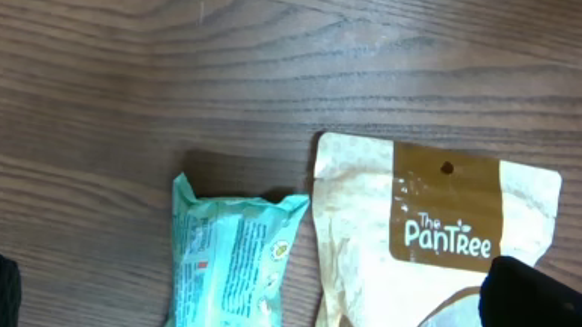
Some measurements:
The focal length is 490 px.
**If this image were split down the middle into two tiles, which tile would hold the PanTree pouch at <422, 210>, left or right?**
Right.

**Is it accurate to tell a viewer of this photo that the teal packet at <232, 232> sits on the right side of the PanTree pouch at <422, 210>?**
No.

